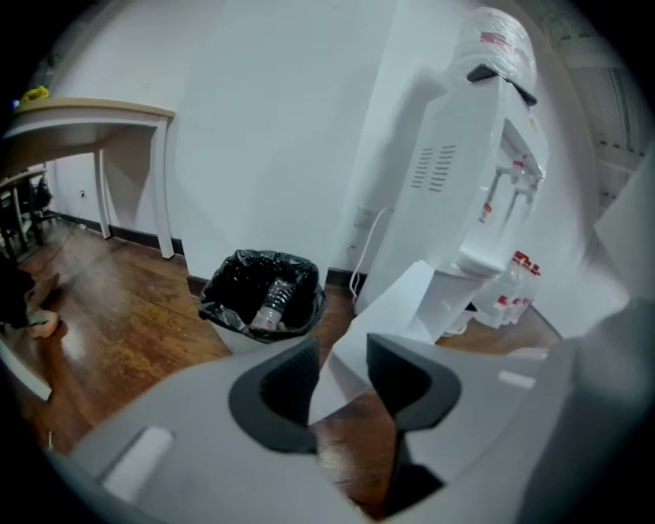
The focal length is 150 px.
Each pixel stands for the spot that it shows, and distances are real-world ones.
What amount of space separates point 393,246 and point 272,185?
379 millimetres

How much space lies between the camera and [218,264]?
1.451 feet

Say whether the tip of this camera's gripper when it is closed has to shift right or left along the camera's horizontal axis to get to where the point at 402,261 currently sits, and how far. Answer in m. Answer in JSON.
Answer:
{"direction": "right", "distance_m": 0.185}

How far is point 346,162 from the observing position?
32.9cm

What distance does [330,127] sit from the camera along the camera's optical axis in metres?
0.288

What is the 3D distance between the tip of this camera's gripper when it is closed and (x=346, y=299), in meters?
0.629

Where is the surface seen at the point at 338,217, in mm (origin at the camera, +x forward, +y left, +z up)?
(395, -18, 111)

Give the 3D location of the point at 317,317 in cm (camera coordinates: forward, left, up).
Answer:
(26.4, 2.4, -10.4)

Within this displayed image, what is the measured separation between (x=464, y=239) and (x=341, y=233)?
48.8cm

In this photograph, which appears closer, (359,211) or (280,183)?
(280,183)

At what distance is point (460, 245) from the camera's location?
24.4 cm

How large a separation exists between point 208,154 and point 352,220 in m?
0.552

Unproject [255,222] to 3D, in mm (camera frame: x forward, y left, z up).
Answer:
(388, 207, 101)

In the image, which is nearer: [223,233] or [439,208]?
[439,208]

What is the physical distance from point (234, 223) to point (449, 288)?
701 mm

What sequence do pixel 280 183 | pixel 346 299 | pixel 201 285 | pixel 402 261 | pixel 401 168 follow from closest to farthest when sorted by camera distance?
pixel 280 183, pixel 402 261, pixel 201 285, pixel 401 168, pixel 346 299

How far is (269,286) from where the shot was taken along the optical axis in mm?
393

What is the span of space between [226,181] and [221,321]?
0.341 m

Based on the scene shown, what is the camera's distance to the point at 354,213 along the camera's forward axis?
630 mm

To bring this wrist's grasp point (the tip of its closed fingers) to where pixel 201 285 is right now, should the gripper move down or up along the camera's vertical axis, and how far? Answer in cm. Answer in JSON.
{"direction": "down", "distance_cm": 4.1}

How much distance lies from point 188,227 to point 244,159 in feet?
0.929

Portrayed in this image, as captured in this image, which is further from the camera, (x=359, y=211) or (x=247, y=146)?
(x=359, y=211)

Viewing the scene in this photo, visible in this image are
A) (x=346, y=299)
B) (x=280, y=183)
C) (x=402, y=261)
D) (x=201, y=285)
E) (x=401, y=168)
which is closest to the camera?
(x=280, y=183)

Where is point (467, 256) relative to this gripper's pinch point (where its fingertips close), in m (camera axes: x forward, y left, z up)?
(0.137, -0.261, 0.060)

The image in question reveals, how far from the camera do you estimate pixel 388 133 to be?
47.1cm

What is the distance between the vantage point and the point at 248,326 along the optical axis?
199 mm

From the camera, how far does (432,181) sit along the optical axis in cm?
30.8
